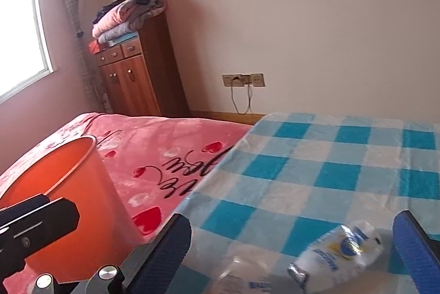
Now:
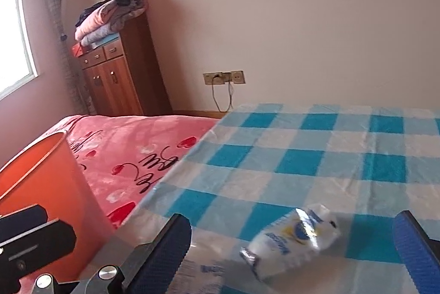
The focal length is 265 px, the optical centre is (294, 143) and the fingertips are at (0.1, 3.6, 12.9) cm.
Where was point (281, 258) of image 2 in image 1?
[330, 275]
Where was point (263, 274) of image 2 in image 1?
[312, 290]
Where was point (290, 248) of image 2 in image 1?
[338, 265]
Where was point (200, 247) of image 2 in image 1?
[245, 262]
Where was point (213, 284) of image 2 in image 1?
out of view
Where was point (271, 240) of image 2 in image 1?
[320, 256]
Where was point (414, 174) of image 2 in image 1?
out of view
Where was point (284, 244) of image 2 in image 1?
[332, 261]
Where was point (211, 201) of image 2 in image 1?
[251, 214]
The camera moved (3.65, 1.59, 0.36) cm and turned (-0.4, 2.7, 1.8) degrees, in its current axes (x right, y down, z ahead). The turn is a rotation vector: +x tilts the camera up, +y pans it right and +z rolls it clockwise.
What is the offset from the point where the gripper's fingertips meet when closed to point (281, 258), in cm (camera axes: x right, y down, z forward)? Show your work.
Match in image 1: (330, 275)
Lens distortion: too large to triangulate
Estimated depth ≈ 21.1 cm
Right of the camera ≈ -1.1 cm
Down from the camera ≈ 9.8 cm
Offset = (right, down, depth) - fingertips = (-1.1, 9.8, 21.1) - (0.1, 3.6, 12.9) = (-1.2, 6.2, 8.2) cm
Between the fingers? no
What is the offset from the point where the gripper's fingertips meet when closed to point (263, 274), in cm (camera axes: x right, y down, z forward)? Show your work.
Match in image 1: (312, 290)
Lens distortion: too large to triangulate
Estimated depth ≈ 20.5 cm
Right of the camera ≈ -2.6 cm
Down from the camera ≈ 11.2 cm
Offset = (right, down, depth) - fingertips = (-2.6, 11.2, 20.5) - (0.1, 3.6, 12.9) = (-2.7, 7.6, 7.6) cm
Between the fingers? no
